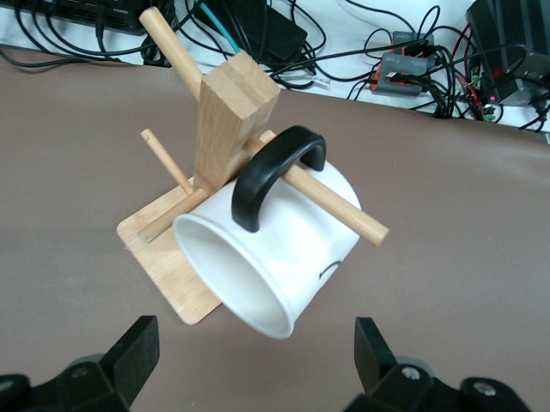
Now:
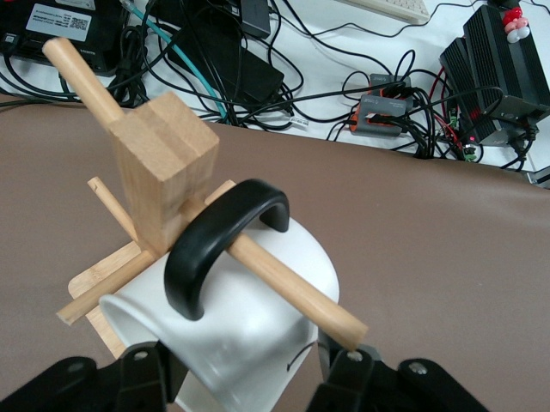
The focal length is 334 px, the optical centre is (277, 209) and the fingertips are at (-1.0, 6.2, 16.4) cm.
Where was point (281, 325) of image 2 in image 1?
[319, 238]
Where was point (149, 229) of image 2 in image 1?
[212, 166]
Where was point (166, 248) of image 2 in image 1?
[224, 181]
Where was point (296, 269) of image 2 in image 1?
[335, 191]
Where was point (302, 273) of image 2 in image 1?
[339, 194]
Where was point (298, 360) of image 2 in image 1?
[327, 274]
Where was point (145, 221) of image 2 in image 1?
[211, 158]
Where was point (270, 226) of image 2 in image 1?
[309, 166]
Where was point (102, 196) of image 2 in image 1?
[153, 146]
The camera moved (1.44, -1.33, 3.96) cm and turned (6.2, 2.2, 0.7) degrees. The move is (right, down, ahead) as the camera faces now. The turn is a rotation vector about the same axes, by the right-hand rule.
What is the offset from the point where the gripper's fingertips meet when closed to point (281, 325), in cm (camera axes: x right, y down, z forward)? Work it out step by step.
In image 1: (319, 238)
Lens distortion: small
Without the rotation = (319, 238) rotated by (-6.2, -2.2, -0.7) degrees = (307, 274)
Disparity in y = 274 - 325 = -51 px
Pixels from centre = 274 - 209 = 65 px
Depth = (focal length * move down - pixels from centre * move ahead) / disparity = (334 * (-1.33) - 65 * 3.96) / (-51) = (-444.22 - 257.4) / (-51) = -701.62 / (-51) = 13.8 cm
Right of the camera = (x - centre x) * depth / focal length = (281 - 277) * 13.8 / 334 = 0.2 cm
Down from the camera = (y - centre y) * depth / focal length = (325 - 209) * 13.8 / 334 = 4.8 cm
Offset = (right, down, depth) - fingertips = (0.2, 4.8, 13.8) - (-1.0, 6.2, 16.4) = (1.2, -1.4, -2.6) cm
Between the fingers? maybe
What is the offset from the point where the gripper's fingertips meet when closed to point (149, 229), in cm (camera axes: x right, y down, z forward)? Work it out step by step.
In image 1: (212, 166)
Lens distortion: small
Without the rotation = (212, 166) rotated by (-6.2, -2.2, -0.7) degrees = (199, 203)
Disparity in x = 199 - 149 = 50 px
Pixels from centre = 199 - 277 = -78 px
Depth = (focal length * move right - pixels from centre * move ahead) / disparity = (334 * 1.44 - (-78) * 3.96) / 50 = (480.96 - (-308.88)) / 50 = 789.84 / 50 = 15.8 cm
Right of the camera = (x - centre x) * depth / focal length = (149 - 277) * 15.8 / 334 = -6.1 cm
Down from the camera = (y - centre y) * depth / focal length = (229 - 209) * 15.8 / 334 = 0.9 cm
Offset = (right, down, depth) - fingertips = (-6.1, 0.9, 15.8) - (-1.0, 6.2, 16.4) = (-5.1, -5.3, -0.6) cm
Between the fingers? no
